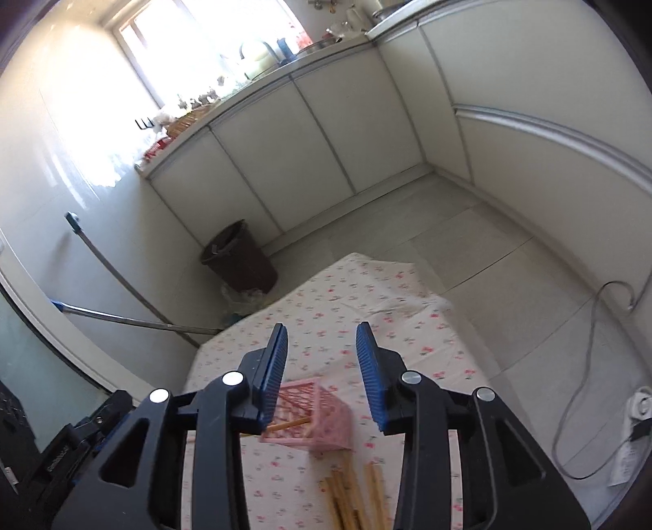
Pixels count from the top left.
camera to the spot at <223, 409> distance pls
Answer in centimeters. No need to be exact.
6 centimeters
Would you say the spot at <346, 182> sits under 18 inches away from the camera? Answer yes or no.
no
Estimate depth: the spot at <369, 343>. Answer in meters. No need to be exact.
0.10 meters
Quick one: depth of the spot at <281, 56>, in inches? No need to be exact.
41 inches
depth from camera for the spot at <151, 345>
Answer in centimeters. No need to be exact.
65 centimeters
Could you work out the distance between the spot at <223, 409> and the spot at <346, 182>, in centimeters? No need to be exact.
117 centimeters
